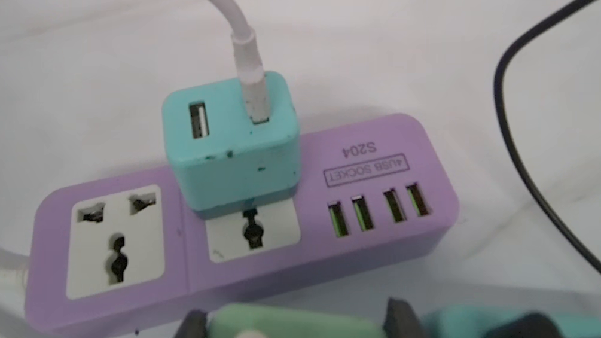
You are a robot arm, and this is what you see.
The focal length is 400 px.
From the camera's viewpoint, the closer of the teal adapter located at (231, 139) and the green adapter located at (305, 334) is the green adapter.
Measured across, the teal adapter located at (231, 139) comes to 0.04 m.
